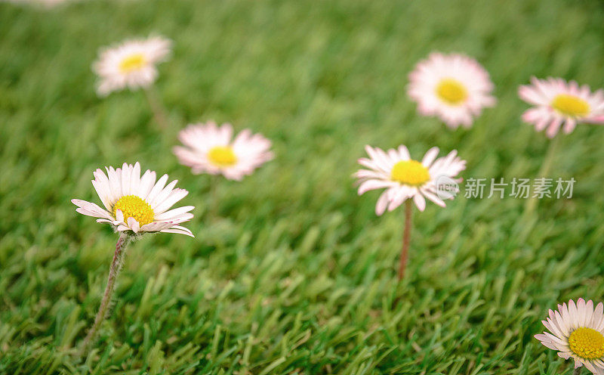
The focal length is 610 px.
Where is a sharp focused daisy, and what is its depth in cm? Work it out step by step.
Position in the image: (132, 215)
Edge pixels: (84, 350), (149, 170)
Span in pixels = √((149 - 84)² + (350 - 170)²) = 191 px
True span ≈ 3.5 cm
Depth = focal length · true span / span in pixels = 610 · 3.5 / 191 = 11.2 cm
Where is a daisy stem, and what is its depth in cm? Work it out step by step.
Position in the image: (108, 291)
Edge pixels: (87, 353), (126, 235)
Span in pixels = √((126 - 87)² + (353 - 235)²) = 124 px
True span ≈ 2.3 cm
Depth = focal length · true span / span in pixels = 610 · 2.3 / 124 = 11.3 cm
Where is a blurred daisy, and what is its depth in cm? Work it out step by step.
Position in the image: (408, 183)
Edge pixels: (359, 193), (464, 168)
Span in pixels = √((464 - 359)² + (193 - 168)²) = 108 px
True span ≈ 2.3 cm
Depth = focal length · true span / span in pixels = 610 · 2.3 / 108 = 13.0 cm
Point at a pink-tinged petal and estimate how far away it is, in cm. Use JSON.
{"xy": [90, 209], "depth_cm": 10.5}
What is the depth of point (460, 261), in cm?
15.5
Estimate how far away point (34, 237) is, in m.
0.151
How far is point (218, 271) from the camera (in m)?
0.149
